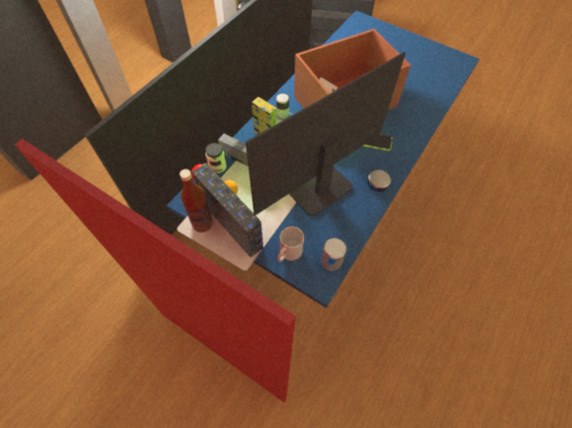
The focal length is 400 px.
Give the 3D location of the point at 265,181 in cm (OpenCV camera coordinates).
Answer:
(-6.3, -9.9, 121.8)

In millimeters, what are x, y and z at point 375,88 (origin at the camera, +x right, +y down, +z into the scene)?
(283, -396, 1249)

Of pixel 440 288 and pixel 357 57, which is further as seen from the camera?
pixel 440 288

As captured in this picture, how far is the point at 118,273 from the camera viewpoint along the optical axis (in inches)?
81.33

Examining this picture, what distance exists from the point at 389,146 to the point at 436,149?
1.05m

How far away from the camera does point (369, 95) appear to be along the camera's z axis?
49.40 inches

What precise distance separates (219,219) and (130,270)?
13.63 inches

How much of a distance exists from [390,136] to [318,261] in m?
0.65

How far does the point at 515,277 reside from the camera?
6.817 feet

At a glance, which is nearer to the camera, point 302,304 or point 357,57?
point 357,57

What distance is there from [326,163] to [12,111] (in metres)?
1.73

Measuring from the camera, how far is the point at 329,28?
2609mm

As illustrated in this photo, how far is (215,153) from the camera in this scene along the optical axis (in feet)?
4.82

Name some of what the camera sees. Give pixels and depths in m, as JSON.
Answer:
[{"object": "mug", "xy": [291, 239], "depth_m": 1.403}, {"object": "monitor", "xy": [317, 142], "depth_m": 1.255}, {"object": "can", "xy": [333, 254], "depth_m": 1.263}, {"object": "jar", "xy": [215, 158], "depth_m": 1.477}]

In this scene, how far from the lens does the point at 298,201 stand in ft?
4.86

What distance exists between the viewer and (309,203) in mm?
1477

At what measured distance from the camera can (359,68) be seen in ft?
5.98

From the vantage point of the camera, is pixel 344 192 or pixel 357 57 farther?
pixel 357 57
